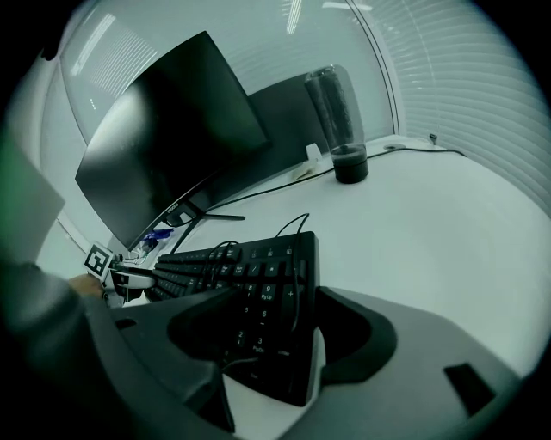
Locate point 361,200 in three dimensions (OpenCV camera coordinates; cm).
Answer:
(14.0, -3.4, 19.2)

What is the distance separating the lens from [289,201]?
10.98 inches

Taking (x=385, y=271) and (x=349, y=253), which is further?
(x=349, y=253)

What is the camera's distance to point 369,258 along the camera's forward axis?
0.126 m

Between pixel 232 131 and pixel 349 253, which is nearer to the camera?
pixel 349 253

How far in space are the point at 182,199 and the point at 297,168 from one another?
33.7cm

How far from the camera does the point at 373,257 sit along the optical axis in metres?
0.125

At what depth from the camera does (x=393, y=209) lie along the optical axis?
0.499ft

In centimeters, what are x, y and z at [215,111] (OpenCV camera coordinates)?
(-13.6, -24.7, 22.6)

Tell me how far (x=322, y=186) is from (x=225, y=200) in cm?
33.9

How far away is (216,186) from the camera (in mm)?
421

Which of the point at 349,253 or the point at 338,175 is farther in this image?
the point at 338,175

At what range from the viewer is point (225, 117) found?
237 millimetres

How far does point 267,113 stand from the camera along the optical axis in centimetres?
29.9

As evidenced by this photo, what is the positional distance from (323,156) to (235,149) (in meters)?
0.269

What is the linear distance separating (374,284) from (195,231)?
0.463 metres

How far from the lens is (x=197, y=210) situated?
392 mm

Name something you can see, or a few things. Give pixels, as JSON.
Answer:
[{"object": "cable", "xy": [300, 229]}]
